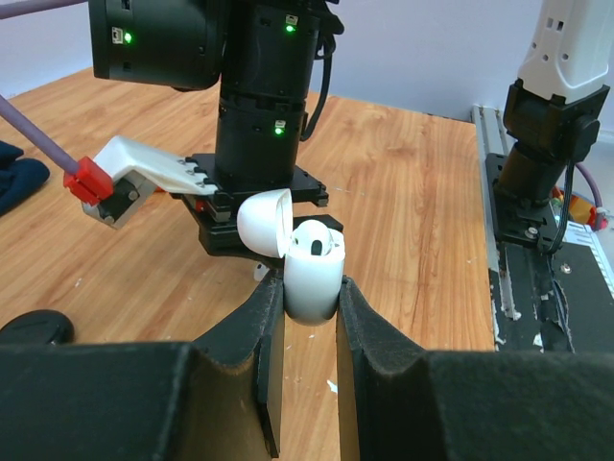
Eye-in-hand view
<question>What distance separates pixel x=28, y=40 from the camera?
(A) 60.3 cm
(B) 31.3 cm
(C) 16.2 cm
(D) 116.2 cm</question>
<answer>A</answer>
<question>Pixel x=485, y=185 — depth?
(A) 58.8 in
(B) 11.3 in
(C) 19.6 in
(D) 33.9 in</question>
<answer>C</answer>
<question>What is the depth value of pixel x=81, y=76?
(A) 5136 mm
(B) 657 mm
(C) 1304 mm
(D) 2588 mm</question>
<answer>B</answer>
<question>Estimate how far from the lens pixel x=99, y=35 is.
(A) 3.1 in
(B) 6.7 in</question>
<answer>B</answer>
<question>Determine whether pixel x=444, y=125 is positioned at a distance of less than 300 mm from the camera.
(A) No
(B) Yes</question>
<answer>A</answer>
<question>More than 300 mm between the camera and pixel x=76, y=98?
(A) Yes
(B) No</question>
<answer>A</answer>
